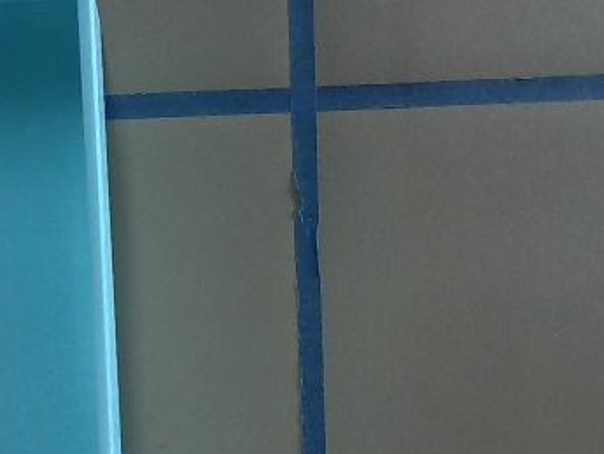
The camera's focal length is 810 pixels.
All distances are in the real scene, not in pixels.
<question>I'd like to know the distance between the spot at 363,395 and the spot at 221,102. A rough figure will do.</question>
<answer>approx 134 millimetres</answer>
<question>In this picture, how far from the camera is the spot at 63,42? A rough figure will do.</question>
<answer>Depth: 313 millimetres.</answer>
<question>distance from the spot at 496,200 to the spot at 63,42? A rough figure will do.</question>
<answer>It's about 187 millimetres.</answer>
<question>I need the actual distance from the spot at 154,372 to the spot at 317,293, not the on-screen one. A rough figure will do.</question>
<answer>About 74 millimetres apart.</answer>
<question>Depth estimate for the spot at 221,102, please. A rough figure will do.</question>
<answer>I'd say 324 millimetres.</answer>
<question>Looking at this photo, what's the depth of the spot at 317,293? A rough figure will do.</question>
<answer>It's 336 millimetres away.</answer>
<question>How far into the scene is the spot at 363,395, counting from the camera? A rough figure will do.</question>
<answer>Looks like 342 millimetres.</answer>
